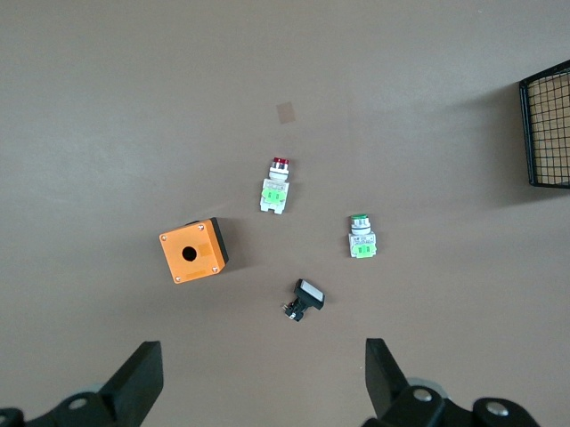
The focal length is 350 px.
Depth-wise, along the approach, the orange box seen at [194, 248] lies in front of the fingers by 34.3 centimetres.
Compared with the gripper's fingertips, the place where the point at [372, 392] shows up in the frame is lower.
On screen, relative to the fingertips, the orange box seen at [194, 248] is higher.
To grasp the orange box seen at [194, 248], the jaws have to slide left.
